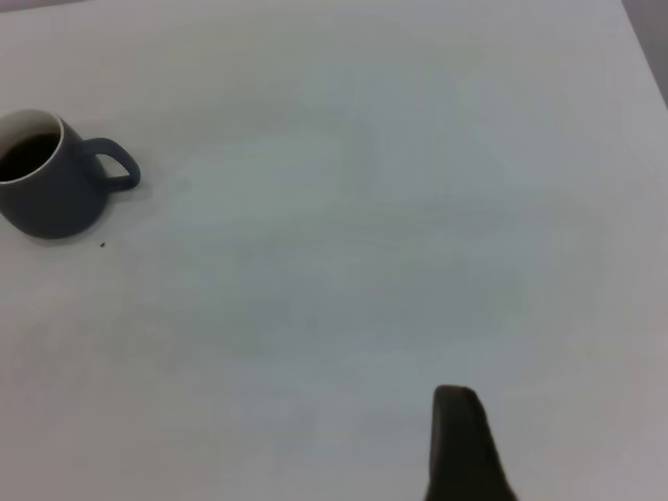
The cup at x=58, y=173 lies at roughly 51.2 cm from the camera.
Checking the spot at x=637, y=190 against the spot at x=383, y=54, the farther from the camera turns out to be the spot at x=383, y=54.
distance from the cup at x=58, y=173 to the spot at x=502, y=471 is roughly 40.4 cm
